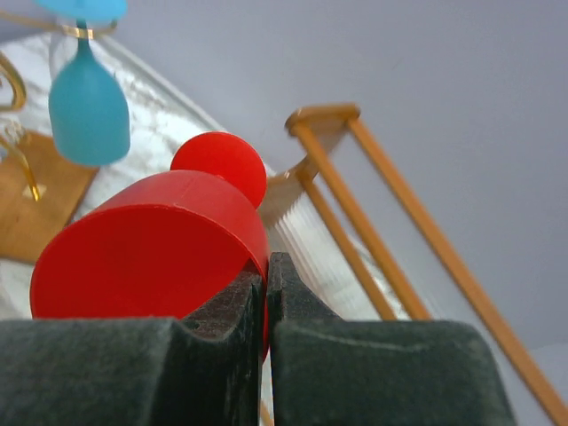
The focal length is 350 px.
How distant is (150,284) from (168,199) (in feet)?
0.172

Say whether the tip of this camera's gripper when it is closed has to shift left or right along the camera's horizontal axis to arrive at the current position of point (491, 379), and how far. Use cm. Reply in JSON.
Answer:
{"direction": "right", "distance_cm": 2.6}

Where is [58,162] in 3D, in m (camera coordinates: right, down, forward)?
(-0.363, -0.083, 0.551)

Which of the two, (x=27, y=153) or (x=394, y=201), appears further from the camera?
(x=27, y=153)

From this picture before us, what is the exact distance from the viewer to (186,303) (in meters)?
0.154

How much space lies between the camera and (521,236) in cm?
55.1

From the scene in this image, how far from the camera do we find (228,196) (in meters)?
0.144

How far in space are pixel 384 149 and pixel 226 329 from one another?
0.562 m

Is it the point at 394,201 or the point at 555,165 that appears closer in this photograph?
the point at 394,201

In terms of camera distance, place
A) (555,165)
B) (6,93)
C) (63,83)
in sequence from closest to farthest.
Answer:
(63,83)
(555,165)
(6,93)

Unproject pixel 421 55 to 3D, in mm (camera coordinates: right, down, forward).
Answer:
(186, -218, 475)

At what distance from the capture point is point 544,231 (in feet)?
1.728

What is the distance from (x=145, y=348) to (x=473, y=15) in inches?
20.53

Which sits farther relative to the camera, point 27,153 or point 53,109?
point 27,153

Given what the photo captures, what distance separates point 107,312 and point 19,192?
0.490 metres

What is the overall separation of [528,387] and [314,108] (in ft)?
1.173

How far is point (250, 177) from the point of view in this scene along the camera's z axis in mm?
266

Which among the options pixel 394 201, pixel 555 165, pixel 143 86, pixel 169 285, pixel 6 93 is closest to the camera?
pixel 169 285

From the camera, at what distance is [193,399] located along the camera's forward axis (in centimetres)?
3.7

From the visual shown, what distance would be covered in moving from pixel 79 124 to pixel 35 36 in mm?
517

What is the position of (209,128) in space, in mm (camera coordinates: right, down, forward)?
(-164, -184, 745)

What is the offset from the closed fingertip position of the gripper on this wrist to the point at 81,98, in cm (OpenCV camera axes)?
(-19.5, -13.3, 19.2)

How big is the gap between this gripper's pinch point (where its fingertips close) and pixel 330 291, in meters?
0.518

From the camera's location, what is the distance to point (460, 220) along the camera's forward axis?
23.24 inches

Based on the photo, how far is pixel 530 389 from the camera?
335mm

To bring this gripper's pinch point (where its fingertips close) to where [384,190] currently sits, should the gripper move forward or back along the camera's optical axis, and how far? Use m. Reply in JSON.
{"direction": "forward", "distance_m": 0.297}

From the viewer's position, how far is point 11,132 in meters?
0.568
